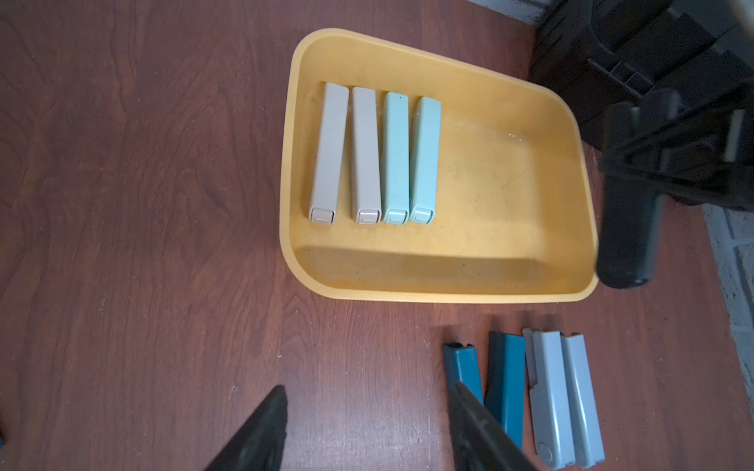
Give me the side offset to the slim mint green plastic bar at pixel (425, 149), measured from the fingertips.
Right: 0.061 m.
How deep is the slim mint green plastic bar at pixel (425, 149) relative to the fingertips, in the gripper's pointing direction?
~0.251 m.
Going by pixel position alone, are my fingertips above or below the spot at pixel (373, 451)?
Above.
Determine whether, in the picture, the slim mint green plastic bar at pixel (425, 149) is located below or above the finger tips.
Above.
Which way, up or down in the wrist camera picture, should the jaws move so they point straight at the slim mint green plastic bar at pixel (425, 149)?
Up.
